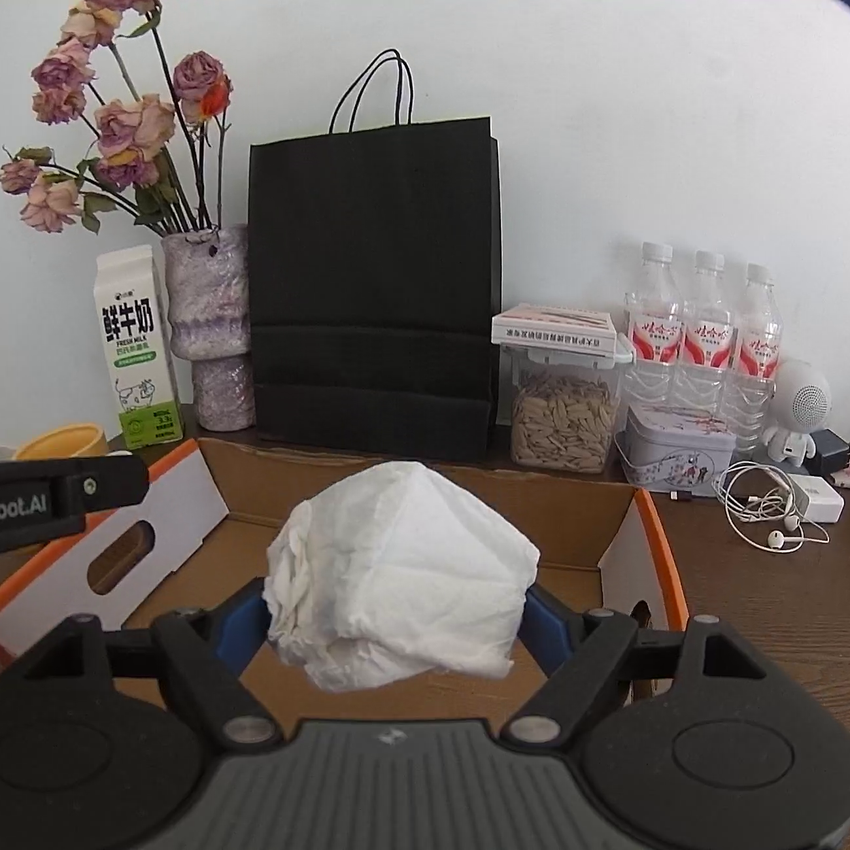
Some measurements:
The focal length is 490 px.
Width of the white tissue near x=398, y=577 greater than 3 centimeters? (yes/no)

yes

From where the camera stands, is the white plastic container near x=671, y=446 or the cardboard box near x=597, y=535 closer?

the cardboard box

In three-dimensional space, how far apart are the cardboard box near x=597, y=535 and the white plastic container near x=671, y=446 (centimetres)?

15.9 centimeters

